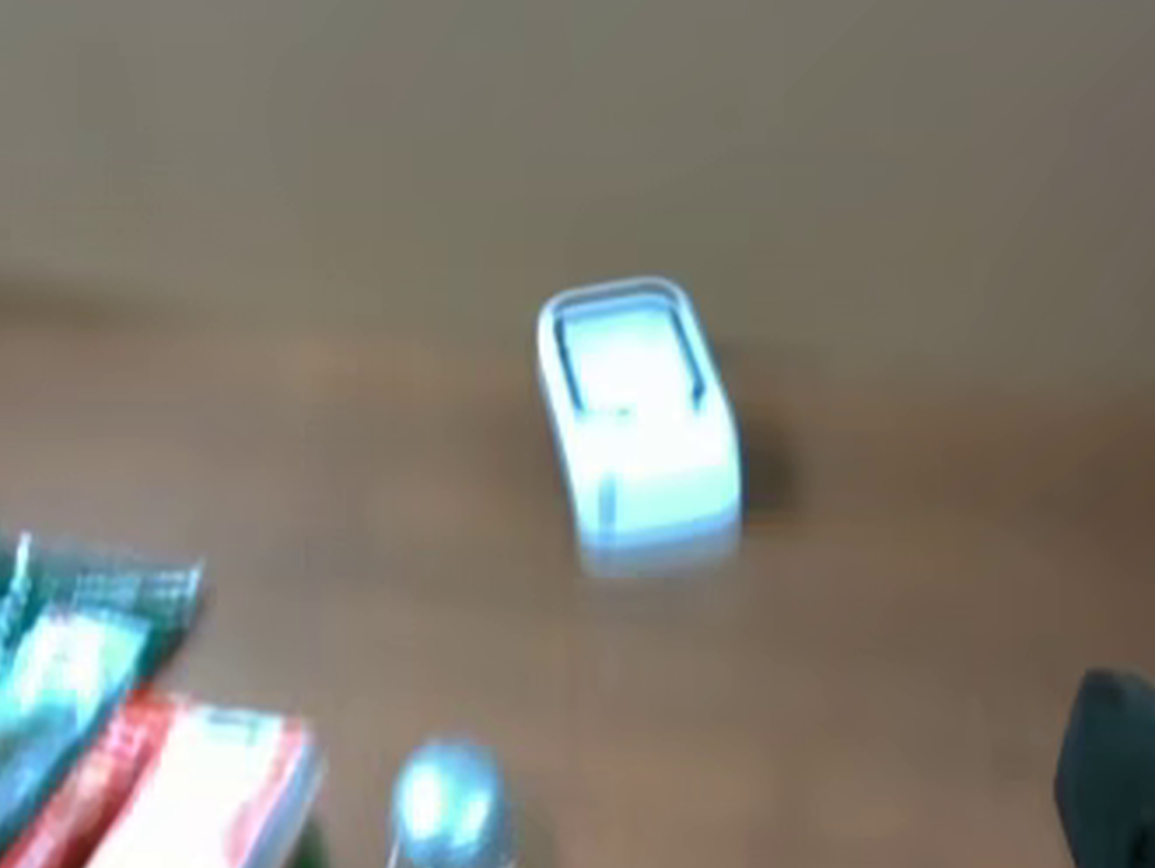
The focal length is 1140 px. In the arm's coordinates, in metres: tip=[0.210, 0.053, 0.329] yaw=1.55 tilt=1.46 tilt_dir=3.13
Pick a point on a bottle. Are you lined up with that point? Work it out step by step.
Bottle: at (474, 859)
Spot straight below the gripper: below the picture
Error right in the picture ≈ -0.029 m
Error up in the picture ≈ 0.118 m
Picture right, in the arm's axes = (cos(yaw), sin(yaw)) = (cos(1.55), sin(1.55)) = (0.021, 1.000)
Picture up, in the arm's axes = (-sin(yaw), cos(yaw)) = (-1.000, 0.021)
Move = error right × picture right + error up × picture up = -0.029 × (0.021, 1.000) + 0.118 × (-1.000, 0.021) = (-0.119, -0.027) m
Goal = tip + move = (0.210, 0.053) + (-0.119, -0.027) = (0.091, 0.026) m
Length of the move = √((-0.119)² + (-0.027)²) = 0.122 m
Lined up (within 0.02 m)? 0.122 ≥ 0.02, so no
